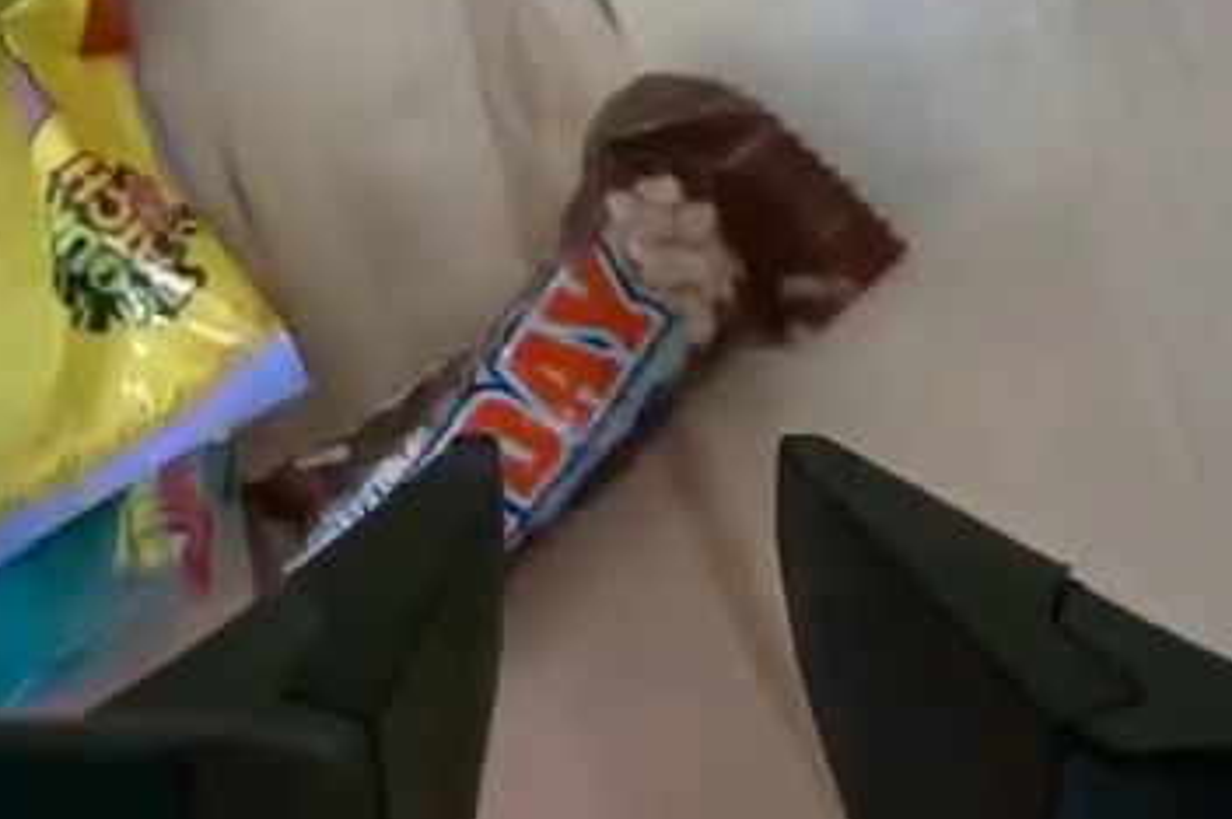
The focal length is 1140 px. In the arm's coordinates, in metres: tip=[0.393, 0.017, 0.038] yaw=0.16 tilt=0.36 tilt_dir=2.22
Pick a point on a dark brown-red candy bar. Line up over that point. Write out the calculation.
Dark brown-red candy bar: pixel (722, 243)
Where the gripper would land: (662, 444)
Gap right in the picture ≈ 0.007 m
Gap up in the picture ≈ 0.022 m
Picture right, in the arm's axes = (cos(yaw), sin(yaw)) = (cos(0.16), sin(0.16)) = (0.987, 0.159)
Picture up, in the arm's axes = (-sin(yaw), cos(yaw)) = (-0.159, 0.987)
Move = gap right · picture right + gap up · picture up = 0.007 · (0.987, 0.159) + 0.022 · (-0.159, 0.987) = (0.003, 0.023) m
Target = tip + move = (0.393, 0.017) + (0.003, 0.023) = (0.396, 0.040) m
Distance to move = √(0.003² + 0.023²) = 0.023 m
Lined up before the move (within 0.02 m)? 0.023 ≥ 0.02, so no
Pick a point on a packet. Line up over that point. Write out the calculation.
Packet: pixel (8, 330)
Where the gripper would land: (662, 444)
Gap right in the picture ≈ -0.084 m
Gap up in the picture ≈ 0.012 m
Picture right, in the arm's axes = (cos(yaw), sin(yaw)) = (cos(0.16), sin(0.16)) = (0.987, 0.159)
Picture up, in the arm's axes = (-sin(yaw), cos(yaw)) = (-0.159, 0.987)
Move = gap right · picture right + gap up · picture up = -0.084 · (0.987, 0.159) + 0.012 · (-0.159, 0.987) = (-0.085, -0.002) m
Target = tip + move = (0.393, 0.017) + (-0.085, -0.002) = (0.308, 0.015) m
Distance to move = √((-0.085)² + (-0.002)²) = 0.085 m
Lined up before the move (within 0.02 m)? 0.085 ≥ 0.02, so no
